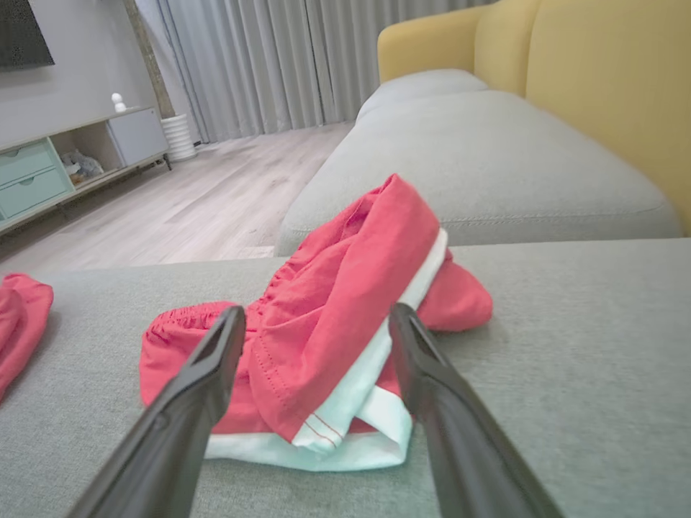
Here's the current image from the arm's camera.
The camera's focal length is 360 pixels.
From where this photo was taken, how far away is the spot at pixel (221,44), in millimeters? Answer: 3339
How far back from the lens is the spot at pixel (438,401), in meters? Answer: 0.079
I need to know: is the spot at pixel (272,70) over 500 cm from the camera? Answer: No.
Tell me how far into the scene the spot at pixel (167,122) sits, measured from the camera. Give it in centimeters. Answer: 292.5
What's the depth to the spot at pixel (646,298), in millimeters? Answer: 247
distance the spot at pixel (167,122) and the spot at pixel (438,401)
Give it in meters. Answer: 3.428
